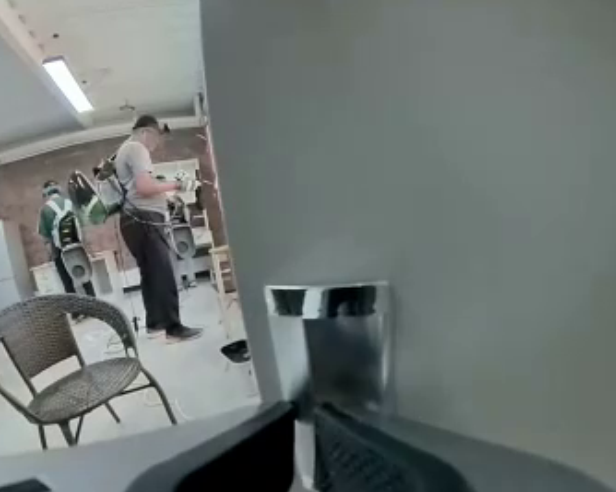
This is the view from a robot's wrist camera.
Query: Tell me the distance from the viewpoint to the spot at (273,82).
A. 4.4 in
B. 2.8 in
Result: A. 4.4 in
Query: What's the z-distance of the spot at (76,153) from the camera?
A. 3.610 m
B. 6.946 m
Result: A. 3.610 m
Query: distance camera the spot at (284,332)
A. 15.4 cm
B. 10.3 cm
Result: B. 10.3 cm
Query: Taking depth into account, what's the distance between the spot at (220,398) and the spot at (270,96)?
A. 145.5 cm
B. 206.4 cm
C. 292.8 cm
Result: A. 145.5 cm
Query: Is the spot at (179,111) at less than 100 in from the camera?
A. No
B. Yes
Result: A. No
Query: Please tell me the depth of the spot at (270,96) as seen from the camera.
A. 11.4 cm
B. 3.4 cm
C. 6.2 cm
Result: A. 11.4 cm
